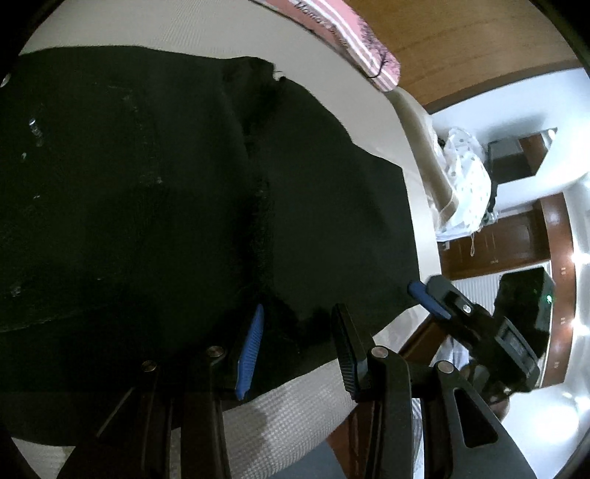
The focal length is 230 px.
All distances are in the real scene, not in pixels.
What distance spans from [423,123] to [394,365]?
825mm

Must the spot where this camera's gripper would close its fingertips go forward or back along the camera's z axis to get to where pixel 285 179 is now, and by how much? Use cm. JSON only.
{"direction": "forward", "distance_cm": 2.1}

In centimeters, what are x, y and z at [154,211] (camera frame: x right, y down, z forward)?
(-6.8, -1.8, 9.3)

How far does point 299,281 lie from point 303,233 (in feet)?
0.108

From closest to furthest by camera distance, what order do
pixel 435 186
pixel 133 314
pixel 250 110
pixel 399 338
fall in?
pixel 133 314 < pixel 250 110 < pixel 399 338 < pixel 435 186

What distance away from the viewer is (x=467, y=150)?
911mm

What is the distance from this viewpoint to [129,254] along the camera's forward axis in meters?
0.082

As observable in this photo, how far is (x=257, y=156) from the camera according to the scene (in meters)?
0.140

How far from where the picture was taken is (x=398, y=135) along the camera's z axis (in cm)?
50.1

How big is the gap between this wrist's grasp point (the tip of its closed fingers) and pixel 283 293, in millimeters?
11

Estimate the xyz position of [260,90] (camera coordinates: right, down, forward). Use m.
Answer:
(-0.028, -0.126, 0.147)

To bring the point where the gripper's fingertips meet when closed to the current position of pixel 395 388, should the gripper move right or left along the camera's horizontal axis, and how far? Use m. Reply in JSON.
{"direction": "right", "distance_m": 0.031}

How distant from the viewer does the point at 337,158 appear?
0.637 ft

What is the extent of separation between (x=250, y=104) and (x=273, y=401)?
0.691ft

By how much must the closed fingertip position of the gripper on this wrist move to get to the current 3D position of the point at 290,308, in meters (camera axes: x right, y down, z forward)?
(-0.003, 0.001, 0.003)

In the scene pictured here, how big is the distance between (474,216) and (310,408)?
50.12 inches

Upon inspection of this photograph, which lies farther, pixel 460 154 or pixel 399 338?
pixel 460 154

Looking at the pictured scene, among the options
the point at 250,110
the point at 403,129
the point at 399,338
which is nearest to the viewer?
the point at 250,110

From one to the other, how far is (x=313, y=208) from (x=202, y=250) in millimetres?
88

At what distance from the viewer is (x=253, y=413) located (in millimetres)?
114

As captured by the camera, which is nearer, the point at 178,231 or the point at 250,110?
the point at 178,231

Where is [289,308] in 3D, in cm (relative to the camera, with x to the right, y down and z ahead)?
(-0.4, 3.6, 13.3)

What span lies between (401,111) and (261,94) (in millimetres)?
680

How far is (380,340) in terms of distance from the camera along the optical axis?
0.226 meters

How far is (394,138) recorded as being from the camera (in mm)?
459

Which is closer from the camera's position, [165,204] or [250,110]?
[165,204]

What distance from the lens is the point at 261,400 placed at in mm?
120
